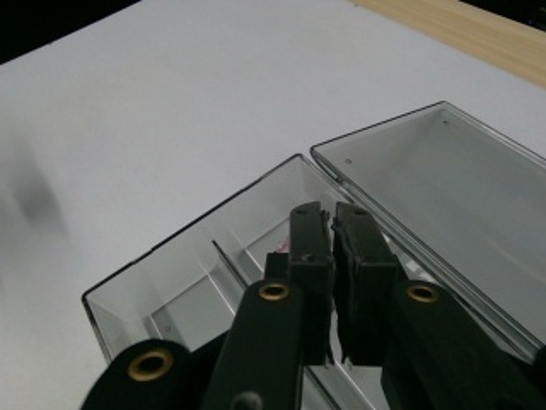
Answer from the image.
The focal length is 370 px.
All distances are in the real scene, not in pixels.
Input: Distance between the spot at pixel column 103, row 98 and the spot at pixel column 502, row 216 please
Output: 327 mm
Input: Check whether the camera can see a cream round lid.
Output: no
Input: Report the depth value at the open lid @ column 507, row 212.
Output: 202 mm
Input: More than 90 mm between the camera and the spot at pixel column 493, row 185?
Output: yes
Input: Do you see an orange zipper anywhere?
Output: no
